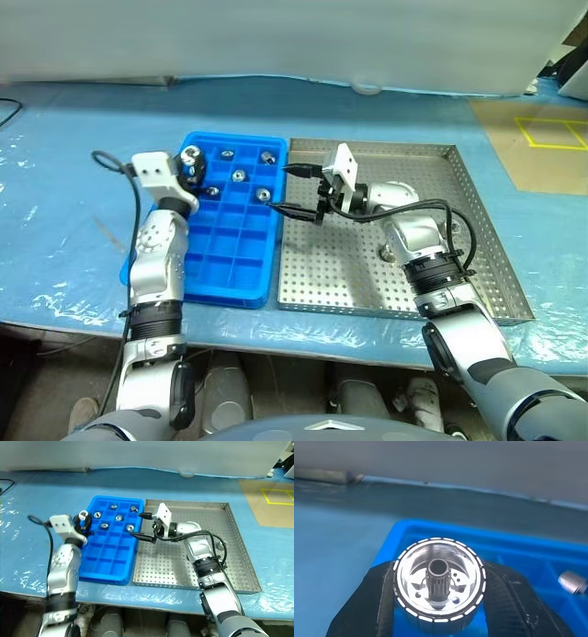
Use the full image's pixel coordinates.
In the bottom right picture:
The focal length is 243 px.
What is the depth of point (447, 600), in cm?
8.9
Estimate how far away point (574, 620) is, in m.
0.191
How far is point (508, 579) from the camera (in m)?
0.082
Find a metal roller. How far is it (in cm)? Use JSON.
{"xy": [439, 585], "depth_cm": 8.6}
